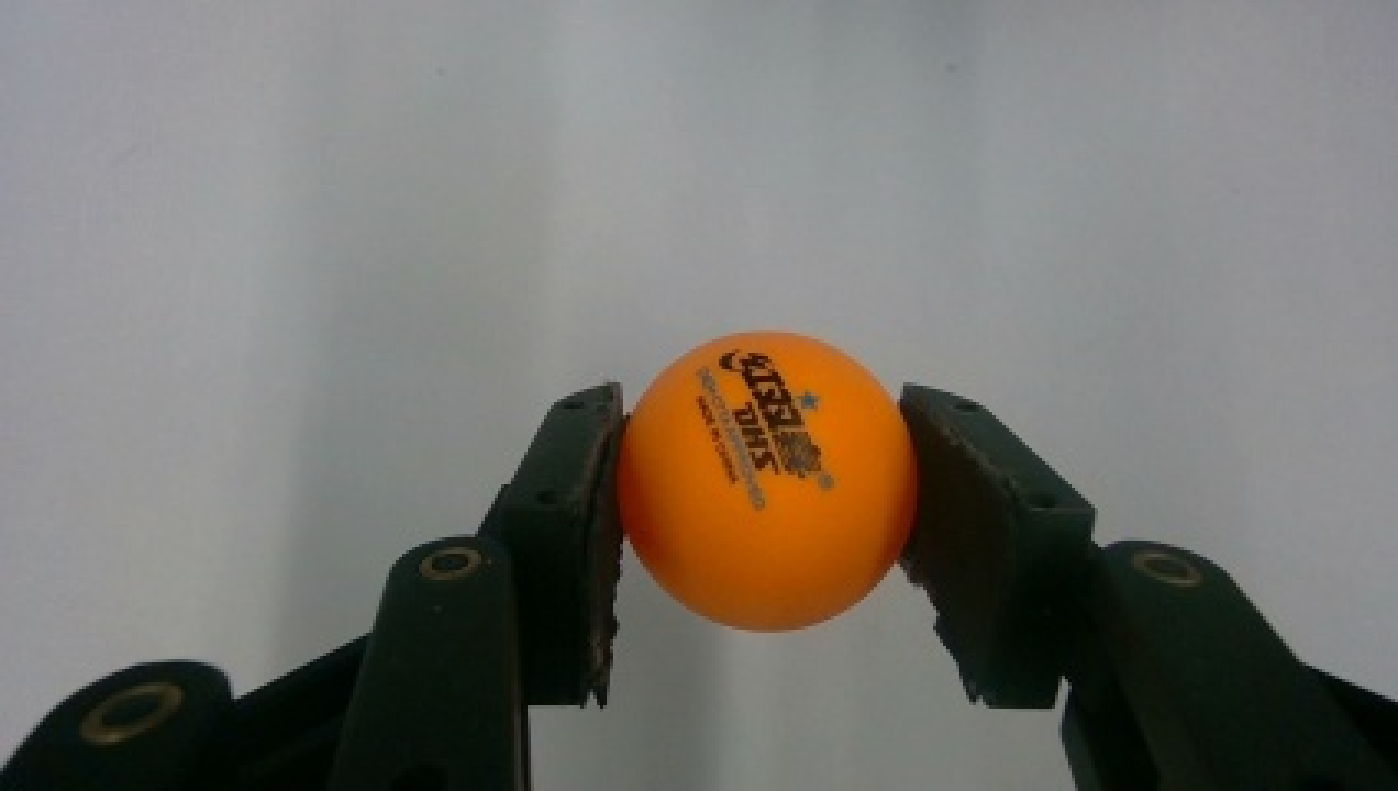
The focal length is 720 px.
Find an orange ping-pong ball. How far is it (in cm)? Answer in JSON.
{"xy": [766, 486], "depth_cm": 6.8}
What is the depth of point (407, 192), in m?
0.190
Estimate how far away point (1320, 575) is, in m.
0.168
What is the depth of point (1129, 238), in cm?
18.1
